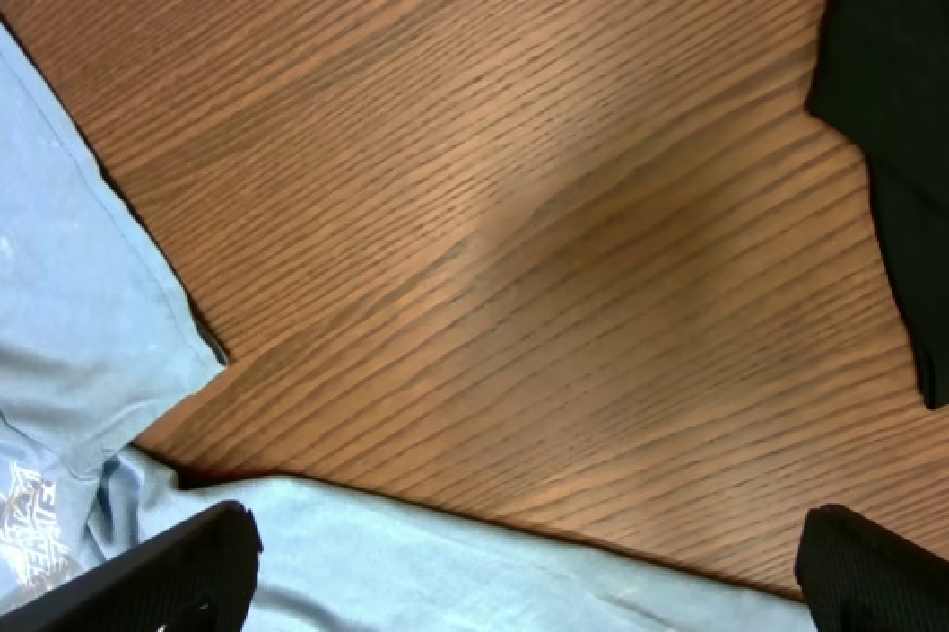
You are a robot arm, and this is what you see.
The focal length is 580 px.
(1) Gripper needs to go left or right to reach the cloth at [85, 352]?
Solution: left
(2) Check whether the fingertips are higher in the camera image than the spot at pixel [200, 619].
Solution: yes
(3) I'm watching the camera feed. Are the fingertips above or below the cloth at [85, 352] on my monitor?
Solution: below
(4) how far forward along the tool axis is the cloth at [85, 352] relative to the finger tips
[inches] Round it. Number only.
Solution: 7
